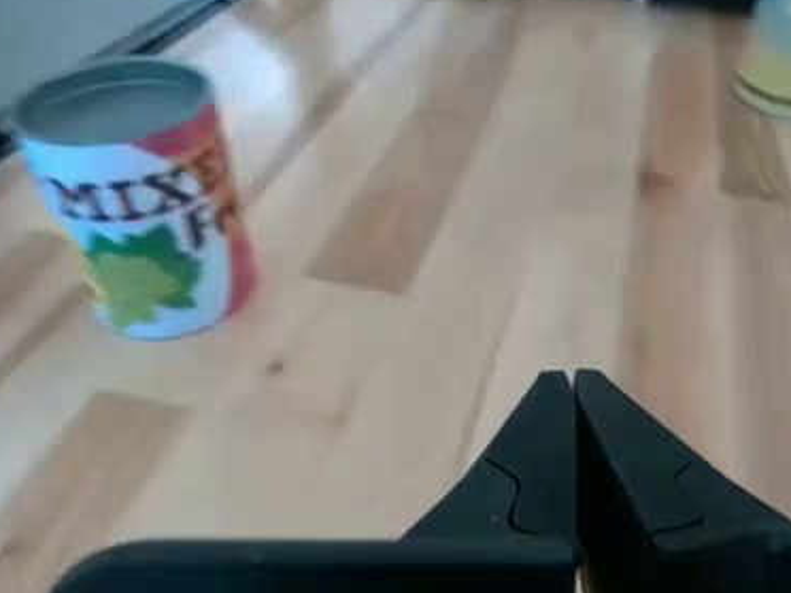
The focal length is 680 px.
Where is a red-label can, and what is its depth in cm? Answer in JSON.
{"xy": [137, 198], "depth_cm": 22.0}
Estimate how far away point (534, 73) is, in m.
0.453
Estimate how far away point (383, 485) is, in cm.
21.7
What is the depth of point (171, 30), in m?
0.476
